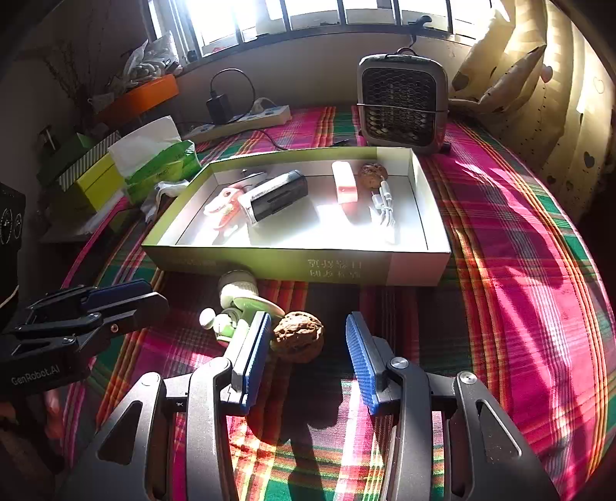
The distance from the camera to the surface at [253, 202] comes out to 202 mm.
From the lens, the surface at [187, 127] is about 605 mm away.
Depth comparison of the surface at [129, 332] and the surface at [310, 131]: the farther is the surface at [310, 131].
Seen from the camera, the surface at [424, 372] lies at a depth of 70 mm.
The surface at [122, 285] and the surface at [129, 332] sit about 54 mm from each other.
The distance of the surface at [126, 262] from the surface at [187, 127] is about 586 mm.
The range from the camera to the surface at [126, 262] is 230 mm.
